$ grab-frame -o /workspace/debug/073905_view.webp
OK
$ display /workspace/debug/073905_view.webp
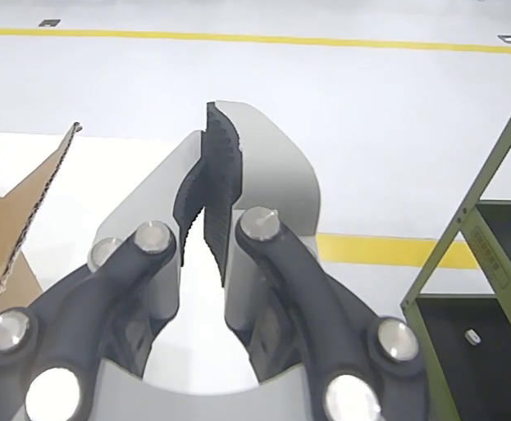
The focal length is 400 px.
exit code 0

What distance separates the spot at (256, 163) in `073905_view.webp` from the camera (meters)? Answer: 0.11 meters
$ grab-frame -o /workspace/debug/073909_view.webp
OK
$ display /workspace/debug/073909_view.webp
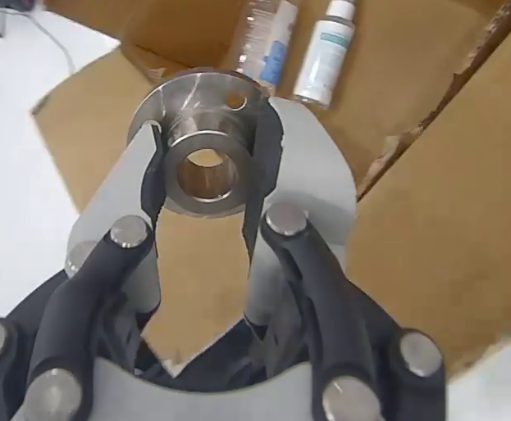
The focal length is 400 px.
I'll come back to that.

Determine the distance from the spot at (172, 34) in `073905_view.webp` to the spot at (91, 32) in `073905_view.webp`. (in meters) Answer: 0.50 meters
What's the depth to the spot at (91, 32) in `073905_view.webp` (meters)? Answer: 2.13 meters
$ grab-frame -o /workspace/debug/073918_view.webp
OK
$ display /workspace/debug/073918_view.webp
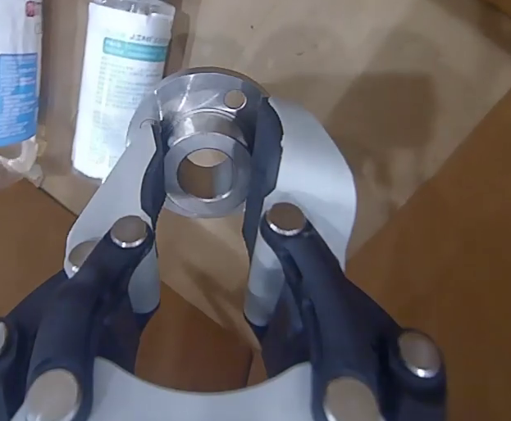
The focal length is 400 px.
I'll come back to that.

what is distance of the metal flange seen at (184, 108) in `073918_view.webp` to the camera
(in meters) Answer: 0.12 meters
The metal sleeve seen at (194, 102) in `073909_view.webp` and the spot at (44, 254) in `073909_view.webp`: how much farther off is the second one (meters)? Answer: 1.80 meters
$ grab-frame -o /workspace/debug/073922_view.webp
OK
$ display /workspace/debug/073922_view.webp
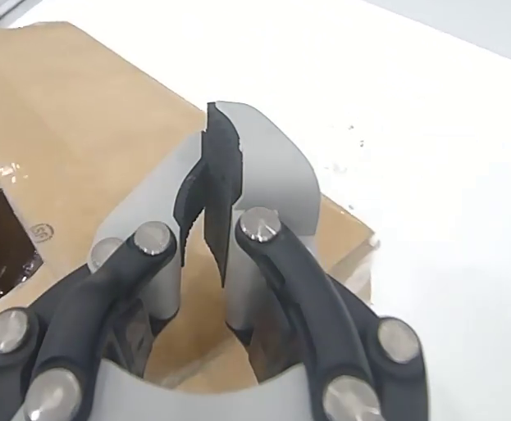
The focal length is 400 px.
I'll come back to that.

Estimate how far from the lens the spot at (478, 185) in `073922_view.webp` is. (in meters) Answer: 0.34 meters
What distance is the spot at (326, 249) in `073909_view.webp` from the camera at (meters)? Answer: 0.09 meters
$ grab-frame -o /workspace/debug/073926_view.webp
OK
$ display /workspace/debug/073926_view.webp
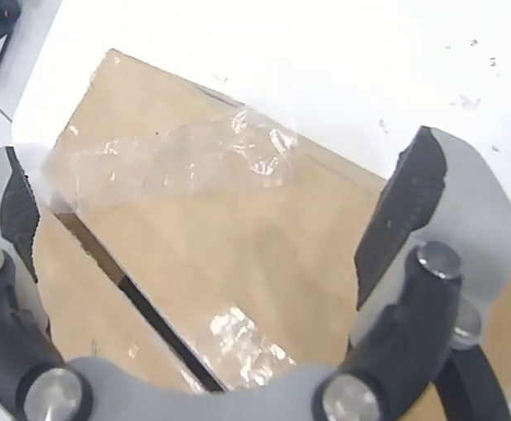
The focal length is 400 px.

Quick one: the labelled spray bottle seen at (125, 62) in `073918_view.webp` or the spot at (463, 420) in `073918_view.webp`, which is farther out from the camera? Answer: The labelled spray bottle seen at (125, 62) in `073918_view.webp`
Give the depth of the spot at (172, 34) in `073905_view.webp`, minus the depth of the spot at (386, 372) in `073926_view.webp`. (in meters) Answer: 2.09 meters
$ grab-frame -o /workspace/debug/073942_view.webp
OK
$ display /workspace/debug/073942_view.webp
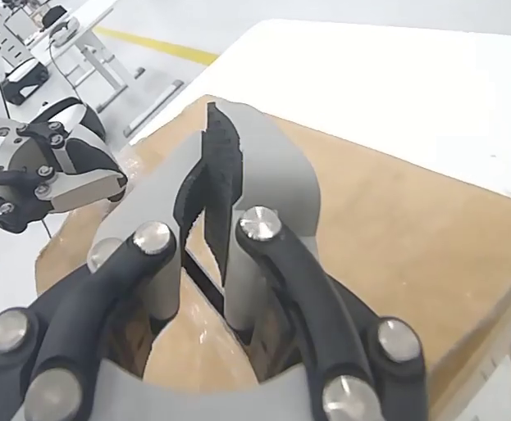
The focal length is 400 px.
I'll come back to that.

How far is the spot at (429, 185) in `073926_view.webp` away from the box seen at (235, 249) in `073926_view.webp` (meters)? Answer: 0.14 meters
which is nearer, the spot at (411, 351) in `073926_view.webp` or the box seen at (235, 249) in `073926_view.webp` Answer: The spot at (411, 351) in `073926_view.webp`
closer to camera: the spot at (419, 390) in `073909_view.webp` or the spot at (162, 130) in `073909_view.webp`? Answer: The spot at (419, 390) in `073909_view.webp`
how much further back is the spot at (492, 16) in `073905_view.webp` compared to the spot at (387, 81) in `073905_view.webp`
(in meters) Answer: 0.68 meters
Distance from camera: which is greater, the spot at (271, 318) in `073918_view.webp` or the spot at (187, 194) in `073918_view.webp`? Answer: The spot at (187, 194) in `073918_view.webp`
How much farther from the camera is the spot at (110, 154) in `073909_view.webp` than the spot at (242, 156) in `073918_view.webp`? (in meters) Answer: 0.20 meters
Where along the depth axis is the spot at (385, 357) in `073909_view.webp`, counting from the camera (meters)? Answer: 0.08 meters
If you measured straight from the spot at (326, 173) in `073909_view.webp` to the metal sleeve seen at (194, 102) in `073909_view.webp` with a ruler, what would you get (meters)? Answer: 0.05 meters
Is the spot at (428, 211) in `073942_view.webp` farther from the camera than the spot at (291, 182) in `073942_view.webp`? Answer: Yes
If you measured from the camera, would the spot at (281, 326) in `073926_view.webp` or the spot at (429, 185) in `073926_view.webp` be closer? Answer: The spot at (429, 185) in `073926_view.webp`
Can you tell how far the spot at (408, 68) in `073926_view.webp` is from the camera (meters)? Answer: 0.33 meters
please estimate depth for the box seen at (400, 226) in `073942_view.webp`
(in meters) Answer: 0.19 meters
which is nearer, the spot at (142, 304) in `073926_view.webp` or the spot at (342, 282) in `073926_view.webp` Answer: The spot at (342, 282) in `073926_view.webp`
